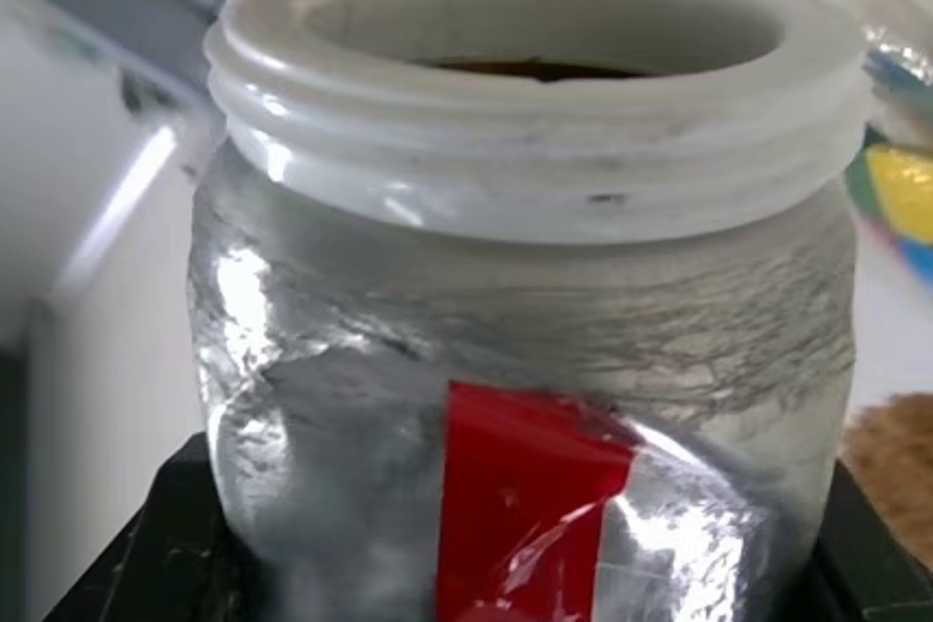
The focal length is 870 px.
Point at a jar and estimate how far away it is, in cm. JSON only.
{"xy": [559, 302], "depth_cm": 5.3}
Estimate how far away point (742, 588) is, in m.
0.062
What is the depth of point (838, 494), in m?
0.073
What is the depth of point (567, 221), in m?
0.053
